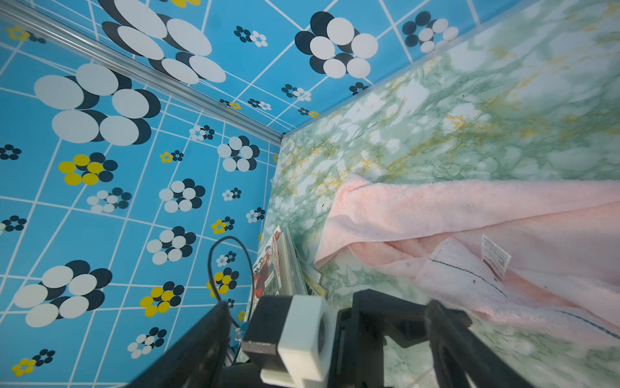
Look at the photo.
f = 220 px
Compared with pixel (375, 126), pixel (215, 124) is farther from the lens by 0.299 m.
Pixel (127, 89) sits 0.601 m from the camera.
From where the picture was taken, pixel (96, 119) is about 0.560 m away.
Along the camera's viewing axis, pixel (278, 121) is 0.748 m out.
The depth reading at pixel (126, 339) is 0.556 m.
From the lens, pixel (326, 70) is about 0.513 m away.
